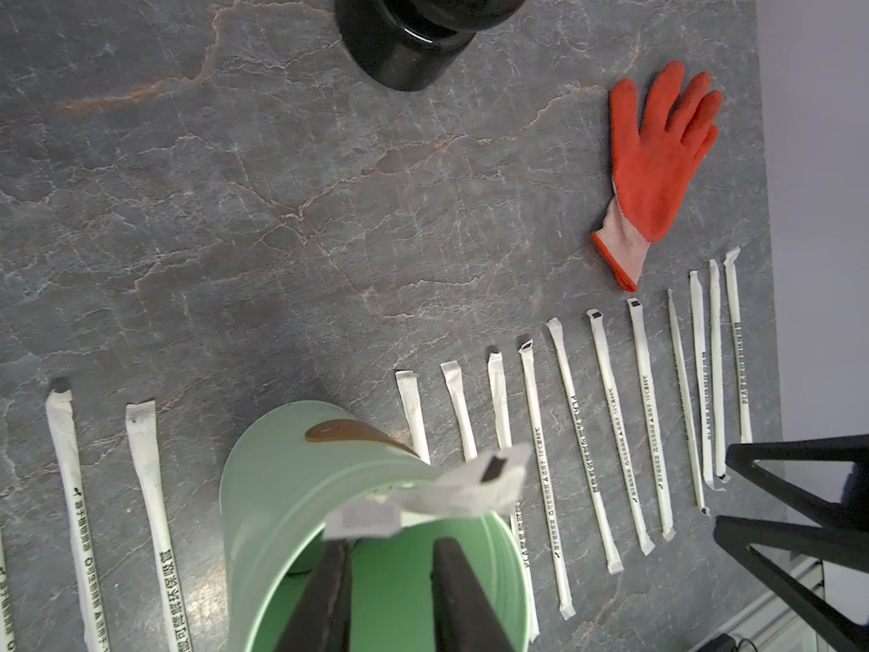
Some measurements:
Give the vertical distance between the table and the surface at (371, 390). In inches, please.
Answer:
0.0 inches
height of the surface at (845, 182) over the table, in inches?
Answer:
2.2 inches
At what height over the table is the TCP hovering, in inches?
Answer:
7.3 inches
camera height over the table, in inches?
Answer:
10.7 inches
